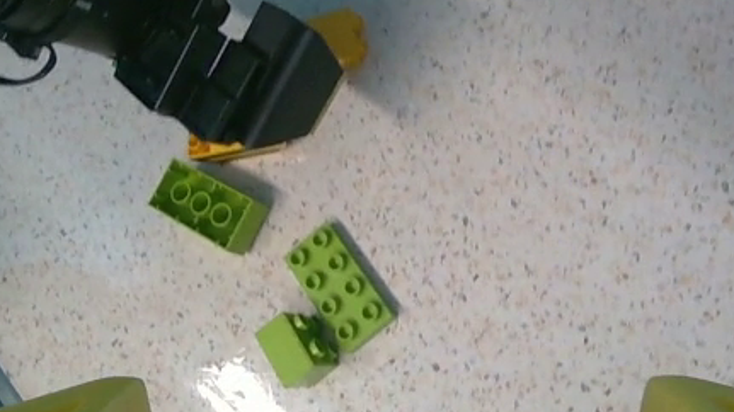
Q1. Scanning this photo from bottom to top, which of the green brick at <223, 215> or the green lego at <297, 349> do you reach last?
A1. the green brick

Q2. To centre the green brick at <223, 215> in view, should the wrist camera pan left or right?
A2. left

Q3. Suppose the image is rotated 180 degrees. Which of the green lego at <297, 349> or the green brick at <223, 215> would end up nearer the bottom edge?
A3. the green brick

